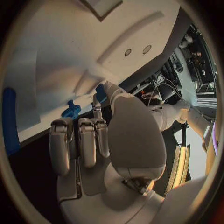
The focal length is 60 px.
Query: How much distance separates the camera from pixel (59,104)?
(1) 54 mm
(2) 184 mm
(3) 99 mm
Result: (3)
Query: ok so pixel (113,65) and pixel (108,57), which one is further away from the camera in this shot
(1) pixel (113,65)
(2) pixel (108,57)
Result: (1)
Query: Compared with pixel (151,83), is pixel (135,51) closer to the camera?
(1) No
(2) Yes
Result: (2)
